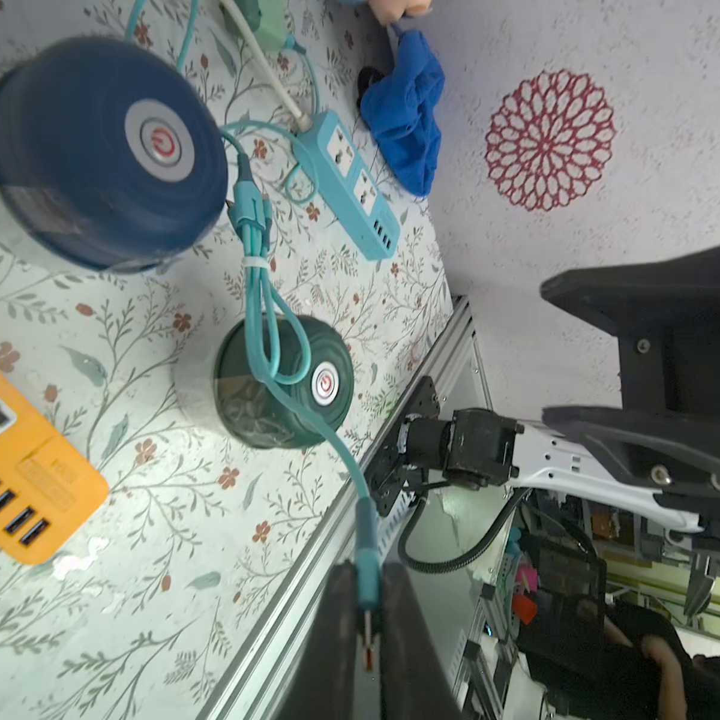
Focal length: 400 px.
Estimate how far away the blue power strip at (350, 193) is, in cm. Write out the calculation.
Real size ≈ 14.7 cm
Endpoints: (312, 125), (387, 258)
Apparent size = √((387 − 312)² + (258 − 125)²) = 153 px
Distance = focal length × real size / apparent size = 400 × 14.7 / 153 = 38.4 cm
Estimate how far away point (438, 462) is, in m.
0.50
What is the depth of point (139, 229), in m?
0.16
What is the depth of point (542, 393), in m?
0.80
